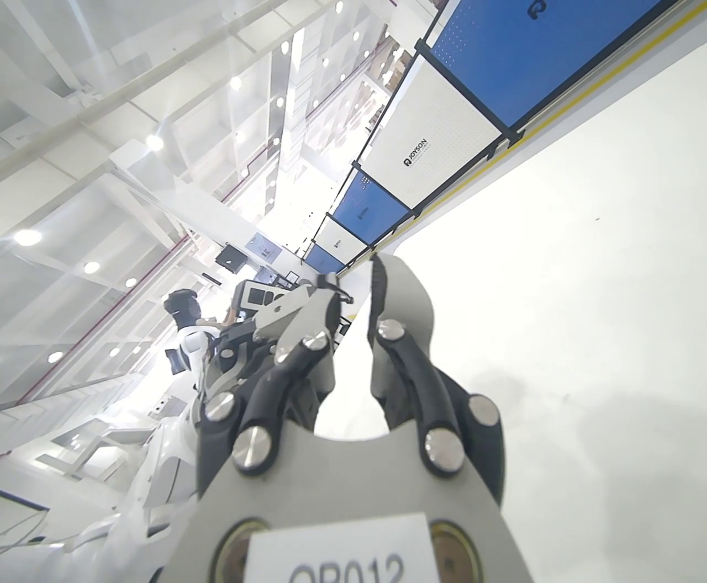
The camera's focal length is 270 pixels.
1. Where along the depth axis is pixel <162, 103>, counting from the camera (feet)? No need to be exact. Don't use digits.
Twelve feet.
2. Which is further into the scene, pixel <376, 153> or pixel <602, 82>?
Pixel <376, 153>.
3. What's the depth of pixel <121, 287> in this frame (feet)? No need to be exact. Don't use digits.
Sixteen feet.
